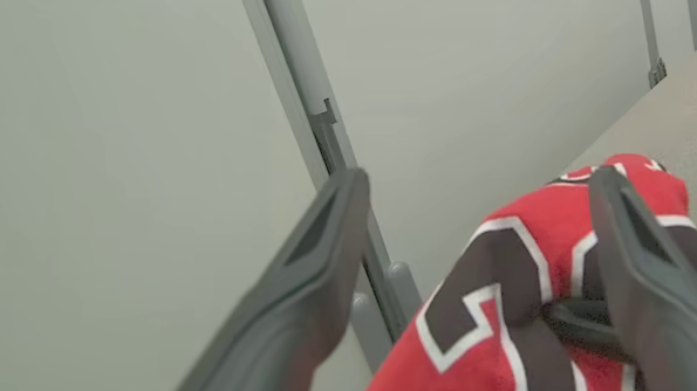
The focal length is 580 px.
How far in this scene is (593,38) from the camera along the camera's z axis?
1175mm

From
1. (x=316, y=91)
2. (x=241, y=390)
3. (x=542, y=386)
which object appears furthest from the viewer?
(x=316, y=91)

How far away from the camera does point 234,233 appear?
0.695m

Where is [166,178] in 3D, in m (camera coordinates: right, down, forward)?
(-0.179, -0.019, 0.645)

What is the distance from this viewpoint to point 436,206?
35.51 inches

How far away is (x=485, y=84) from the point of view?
95.4 centimetres

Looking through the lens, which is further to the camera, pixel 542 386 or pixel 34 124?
pixel 34 124

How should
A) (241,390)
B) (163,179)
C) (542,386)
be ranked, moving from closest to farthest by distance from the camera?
(241,390), (542,386), (163,179)

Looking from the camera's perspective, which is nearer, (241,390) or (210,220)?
(241,390)

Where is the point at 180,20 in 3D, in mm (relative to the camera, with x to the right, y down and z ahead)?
(-170, -184, 639)

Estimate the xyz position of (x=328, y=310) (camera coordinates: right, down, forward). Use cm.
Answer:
(-0.2, 1.7, 8.9)

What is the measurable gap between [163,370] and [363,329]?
0.260 m

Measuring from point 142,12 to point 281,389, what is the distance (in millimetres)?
608

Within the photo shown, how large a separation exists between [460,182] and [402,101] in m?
0.184

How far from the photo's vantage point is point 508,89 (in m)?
0.992

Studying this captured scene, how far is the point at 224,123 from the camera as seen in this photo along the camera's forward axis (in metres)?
0.678

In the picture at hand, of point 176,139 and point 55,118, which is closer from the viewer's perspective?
point 55,118

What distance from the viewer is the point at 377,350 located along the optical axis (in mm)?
841

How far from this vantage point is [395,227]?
2.792ft

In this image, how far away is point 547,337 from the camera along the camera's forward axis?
0.370 feet

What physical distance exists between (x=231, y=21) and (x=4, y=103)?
8.97 inches

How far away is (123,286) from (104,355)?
65 mm

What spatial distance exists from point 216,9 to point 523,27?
23.08 inches
